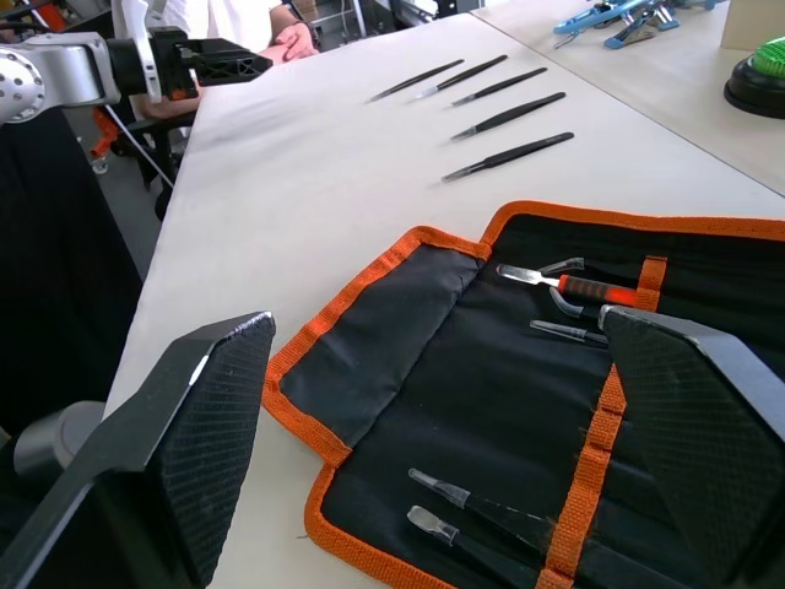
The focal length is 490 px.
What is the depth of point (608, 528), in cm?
15.8
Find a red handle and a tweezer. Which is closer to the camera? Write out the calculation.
Red handle: pixel (586, 288), depth ≈ 23.8 cm
Tweezer: pixel (437, 70), depth ≈ 52.8 cm
Comparison: 23.8 < 52.8
Closer: red handle
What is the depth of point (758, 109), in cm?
32.0
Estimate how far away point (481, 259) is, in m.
0.276
